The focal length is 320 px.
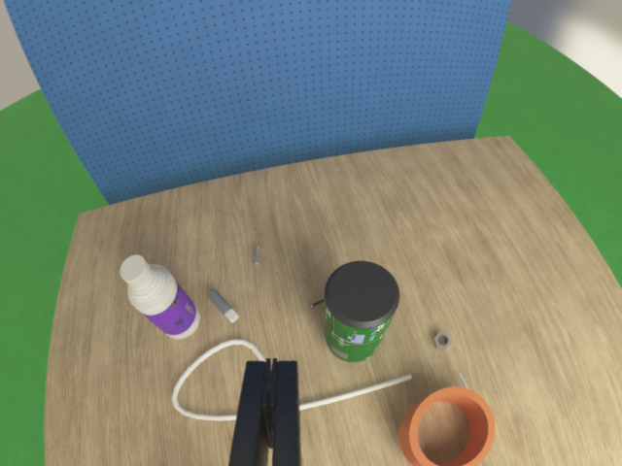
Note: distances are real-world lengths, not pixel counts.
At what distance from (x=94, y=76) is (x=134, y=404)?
53.2 centimetres

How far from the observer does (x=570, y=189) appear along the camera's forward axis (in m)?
1.485

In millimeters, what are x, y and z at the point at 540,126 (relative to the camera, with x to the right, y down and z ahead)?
(1724, -798, 1885)

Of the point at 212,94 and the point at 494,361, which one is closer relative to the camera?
the point at 494,361

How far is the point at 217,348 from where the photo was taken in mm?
356

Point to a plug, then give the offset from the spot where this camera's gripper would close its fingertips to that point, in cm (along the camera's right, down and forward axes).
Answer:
[223,305], offset (-9.7, 3.8, 27.9)

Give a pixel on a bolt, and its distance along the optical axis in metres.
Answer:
(315, 304), 0.389 metres

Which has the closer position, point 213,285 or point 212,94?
point 213,285

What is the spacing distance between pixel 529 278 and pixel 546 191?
221 millimetres

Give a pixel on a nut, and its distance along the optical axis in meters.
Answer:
(438, 345), 0.340 meters

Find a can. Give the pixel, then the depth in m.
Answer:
(359, 309), 0.258 m

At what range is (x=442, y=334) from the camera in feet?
1.141

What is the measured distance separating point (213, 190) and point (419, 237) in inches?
13.48

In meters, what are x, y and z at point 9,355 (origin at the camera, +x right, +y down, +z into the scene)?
(-1.495, 0.609, 1.002)

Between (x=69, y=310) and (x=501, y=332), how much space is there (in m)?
0.625

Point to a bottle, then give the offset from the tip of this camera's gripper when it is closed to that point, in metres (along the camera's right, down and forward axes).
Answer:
(159, 297), offset (-0.143, 0.014, 0.197)

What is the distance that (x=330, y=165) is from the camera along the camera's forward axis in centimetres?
55.0

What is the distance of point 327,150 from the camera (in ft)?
2.309

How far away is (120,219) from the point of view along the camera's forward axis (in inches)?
19.68

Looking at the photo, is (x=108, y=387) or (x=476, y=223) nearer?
(x=108, y=387)

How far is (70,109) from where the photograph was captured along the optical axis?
18.17 inches

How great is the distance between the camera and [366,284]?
0.272m
